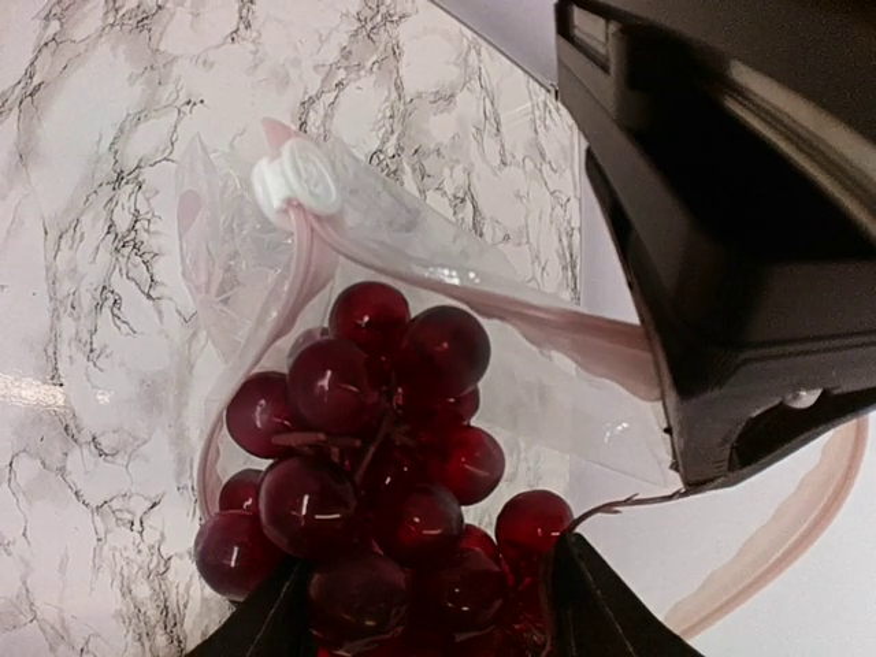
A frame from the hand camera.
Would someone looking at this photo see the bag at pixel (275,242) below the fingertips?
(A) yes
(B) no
B
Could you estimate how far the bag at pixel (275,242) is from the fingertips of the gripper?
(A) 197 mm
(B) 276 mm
B
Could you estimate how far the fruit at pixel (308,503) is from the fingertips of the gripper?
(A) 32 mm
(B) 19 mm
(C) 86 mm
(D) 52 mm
A
